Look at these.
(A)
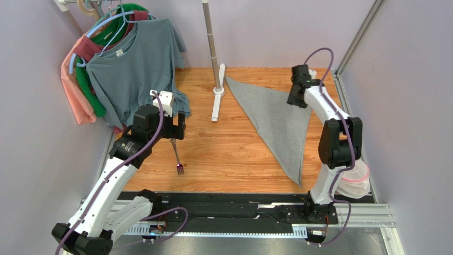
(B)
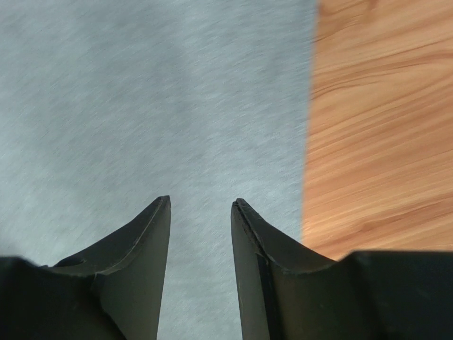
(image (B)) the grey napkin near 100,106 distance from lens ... 222 millimeters.
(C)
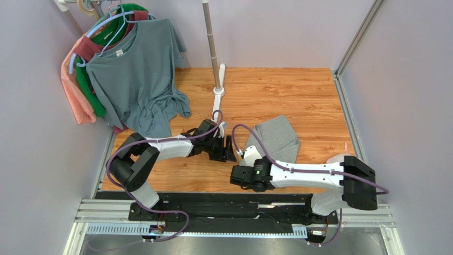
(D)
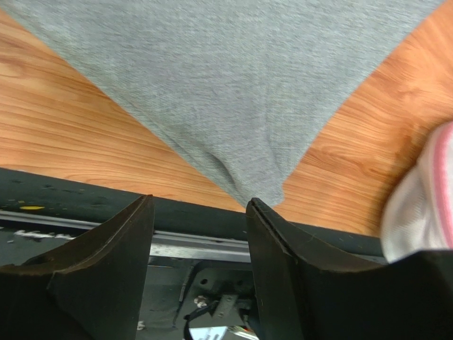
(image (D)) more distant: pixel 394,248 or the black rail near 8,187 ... Pixel 394,248.
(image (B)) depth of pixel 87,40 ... 208 millimeters.
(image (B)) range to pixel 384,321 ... 32 millimeters.
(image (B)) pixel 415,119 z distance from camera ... 252 millimeters.
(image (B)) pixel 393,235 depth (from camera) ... 279 millimeters.
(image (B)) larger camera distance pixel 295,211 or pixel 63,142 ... Pixel 295,211.
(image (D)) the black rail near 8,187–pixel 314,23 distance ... 223 millimeters.
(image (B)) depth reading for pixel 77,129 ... 224 millimeters.
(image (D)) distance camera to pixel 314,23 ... 211 millimeters.
